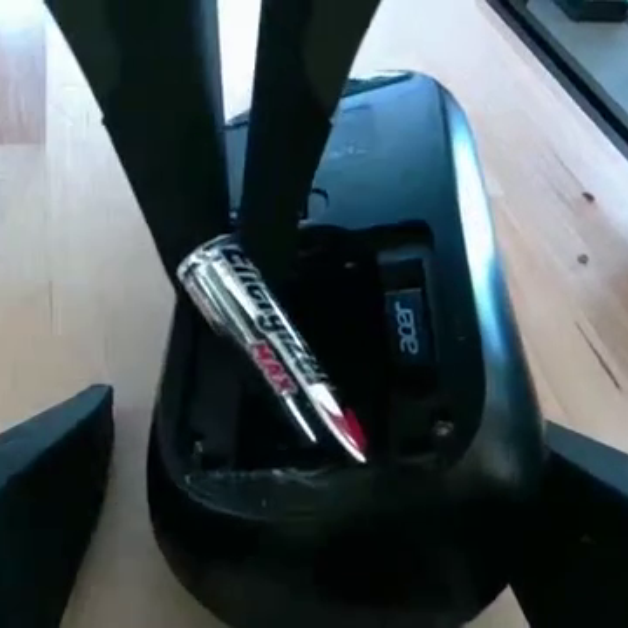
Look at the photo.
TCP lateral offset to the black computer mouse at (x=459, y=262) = Right by 2.3 cm.
